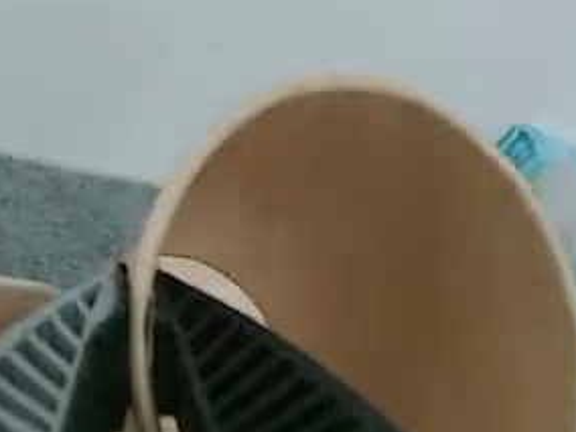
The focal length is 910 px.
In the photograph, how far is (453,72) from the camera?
1.719ft

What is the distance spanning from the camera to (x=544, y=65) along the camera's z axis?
1.770 ft

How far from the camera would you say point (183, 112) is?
1.624 ft

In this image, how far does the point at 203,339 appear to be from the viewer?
11.4 cm

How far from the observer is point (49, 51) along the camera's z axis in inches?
17.36

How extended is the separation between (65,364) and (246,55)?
1.259 feet

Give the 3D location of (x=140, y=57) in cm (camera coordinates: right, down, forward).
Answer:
(-7.5, -8.1, 45.9)

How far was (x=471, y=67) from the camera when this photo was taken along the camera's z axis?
52.5cm

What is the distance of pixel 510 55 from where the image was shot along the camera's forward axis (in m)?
0.525

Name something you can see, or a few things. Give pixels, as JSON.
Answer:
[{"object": "cup", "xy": [402, 278]}]

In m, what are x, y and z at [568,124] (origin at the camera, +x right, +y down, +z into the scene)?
(0.176, -0.058, 0.585)

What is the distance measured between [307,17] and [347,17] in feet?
0.073

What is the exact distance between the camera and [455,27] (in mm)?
499
